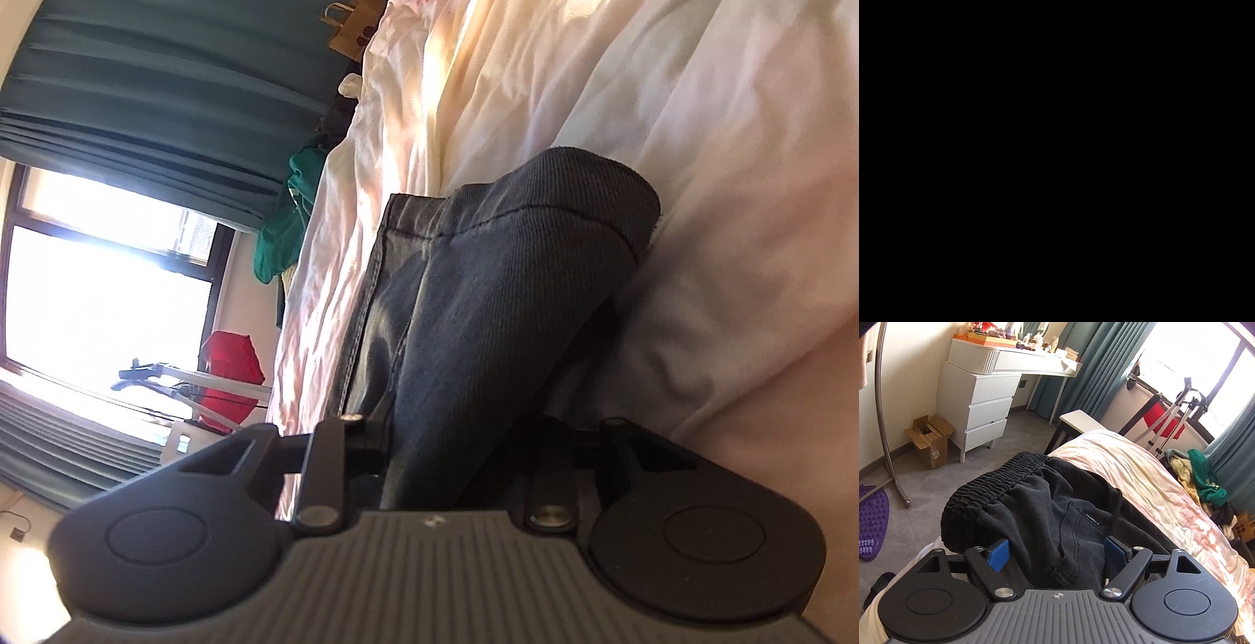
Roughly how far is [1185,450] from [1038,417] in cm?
164.1

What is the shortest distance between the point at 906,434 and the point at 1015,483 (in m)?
1.25

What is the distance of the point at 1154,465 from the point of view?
656 mm

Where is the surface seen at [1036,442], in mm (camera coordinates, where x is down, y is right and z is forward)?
(-473, -208, 1634)

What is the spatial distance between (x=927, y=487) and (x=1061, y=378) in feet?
5.22

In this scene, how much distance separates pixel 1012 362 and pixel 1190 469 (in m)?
1.62

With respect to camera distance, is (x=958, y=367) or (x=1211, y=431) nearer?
(x=958, y=367)

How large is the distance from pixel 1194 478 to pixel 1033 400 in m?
1.87

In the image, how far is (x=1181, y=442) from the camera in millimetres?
1528

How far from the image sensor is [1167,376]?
1374 millimetres

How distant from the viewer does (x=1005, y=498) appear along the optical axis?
21.4 cm

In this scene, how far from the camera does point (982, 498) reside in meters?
0.20

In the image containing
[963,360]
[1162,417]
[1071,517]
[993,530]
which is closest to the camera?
[993,530]

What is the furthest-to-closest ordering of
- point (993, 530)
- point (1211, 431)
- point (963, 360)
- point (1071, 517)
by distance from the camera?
1. point (1211, 431)
2. point (963, 360)
3. point (1071, 517)
4. point (993, 530)

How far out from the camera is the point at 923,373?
0.69m

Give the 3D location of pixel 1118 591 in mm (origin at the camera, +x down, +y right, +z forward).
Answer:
(37, 23, 62)

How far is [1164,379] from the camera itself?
1.41 m

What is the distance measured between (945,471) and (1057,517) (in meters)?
1.09

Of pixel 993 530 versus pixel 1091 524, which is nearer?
pixel 993 530

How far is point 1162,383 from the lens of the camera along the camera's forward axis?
1.45m

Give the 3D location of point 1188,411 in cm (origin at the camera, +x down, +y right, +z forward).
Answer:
(-56.5, 88.0, 93.1)

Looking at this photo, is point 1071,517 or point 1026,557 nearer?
point 1026,557

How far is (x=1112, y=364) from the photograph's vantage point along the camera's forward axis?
4.532 feet
